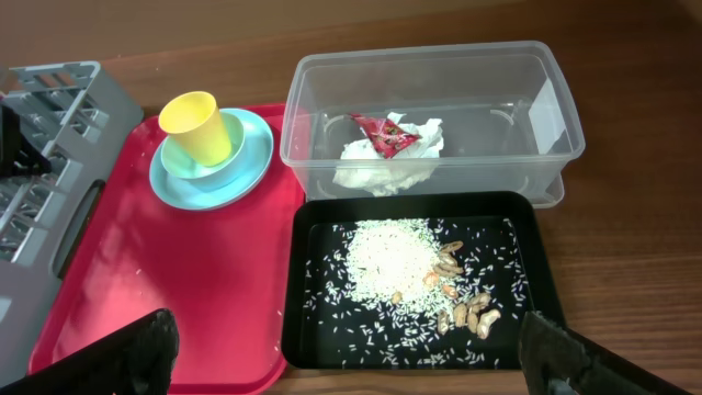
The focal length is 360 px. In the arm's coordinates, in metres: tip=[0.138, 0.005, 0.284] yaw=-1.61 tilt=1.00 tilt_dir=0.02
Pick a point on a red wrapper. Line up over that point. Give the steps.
Red wrapper: pixel (391, 138)
Going straight down, the gripper lands: below the picture
Error right in the picture ≈ 0.028 m
Error up in the picture ≈ 0.280 m
Picture right, in the arm's axes = (cos(yaw), sin(yaw)) = (cos(-1.61), sin(-1.61)) = (-0.039, -0.999)
Picture up, in the arm's axes = (-sin(yaw), cos(yaw)) = (0.999, -0.039)
Move = error right × picture right + error up × picture up = 0.028 × (-0.039, -0.999) + 0.280 × (0.999, -0.039) = (0.279, -0.039) m
Target = tip + move = (0.138, 0.005) + (0.279, -0.039) = (0.417, -0.034) m
Distance to move = √(0.279² + (-0.039)²) = 0.282 m
Lined up to begin with (within 0.02 m)? 0.282 ≥ 0.02, so no
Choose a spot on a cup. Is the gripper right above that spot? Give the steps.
Cup: pixel (191, 122)
Going straight down, the gripper lands: below the picture
Error right in the picture ≈ -0.230 m
Error up in the picture ≈ 0.309 m
Picture right, in the arm's axes = (cos(yaw), sin(yaw)) = (cos(-1.61), sin(-1.61)) = (-0.039, -0.999)
Picture up, in the arm's axes = (-sin(yaw), cos(yaw)) = (0.999, -0.039)
Move = error right × picture right + error up × picture up = -0.230 × (-0.039, -0.999) + 0.309 × (0.999, -0.039) = (0.318, 0.218) m
Target = tip + move = (0.138, 0.005) + (0.318, 0.218) = (0.456, 0.223) m
Distance to move = √(0.318² + 0.218²) = 0.386 m
Lined up (within 0.02 m)? 0.386 ≥ 0.02, so no
